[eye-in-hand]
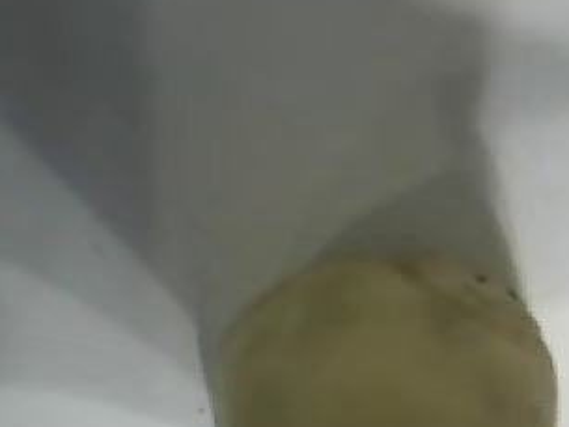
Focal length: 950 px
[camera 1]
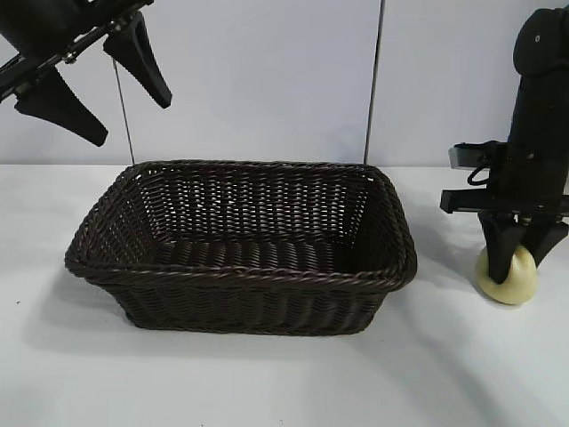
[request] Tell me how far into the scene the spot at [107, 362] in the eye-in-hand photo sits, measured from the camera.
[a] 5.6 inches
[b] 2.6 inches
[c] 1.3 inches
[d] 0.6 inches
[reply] a
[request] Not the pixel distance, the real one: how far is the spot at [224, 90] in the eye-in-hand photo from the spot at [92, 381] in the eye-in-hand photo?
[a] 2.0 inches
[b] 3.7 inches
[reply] a
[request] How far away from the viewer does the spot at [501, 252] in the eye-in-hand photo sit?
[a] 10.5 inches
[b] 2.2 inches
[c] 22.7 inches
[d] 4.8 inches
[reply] d
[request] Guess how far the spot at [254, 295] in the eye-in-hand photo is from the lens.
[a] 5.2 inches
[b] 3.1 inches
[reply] a
